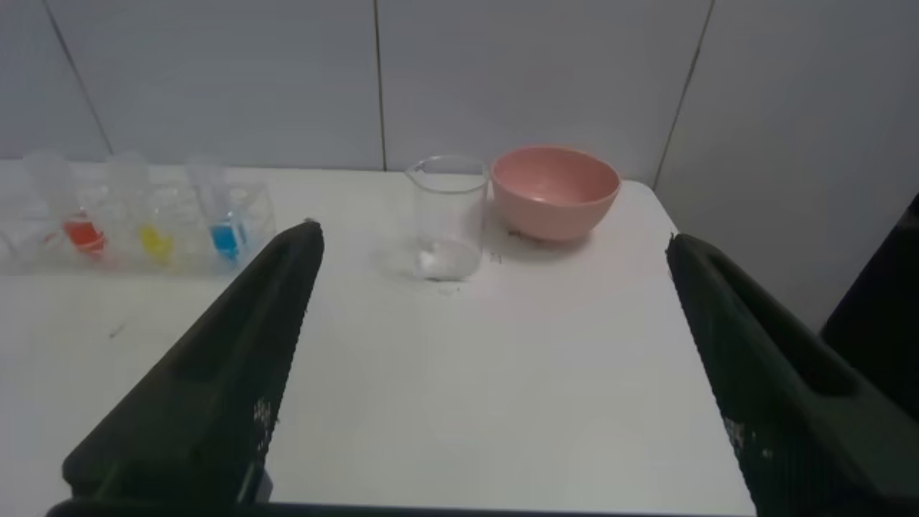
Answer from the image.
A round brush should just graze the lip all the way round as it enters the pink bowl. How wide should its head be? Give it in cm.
about 14 cm

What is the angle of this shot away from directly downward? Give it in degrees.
about 53°

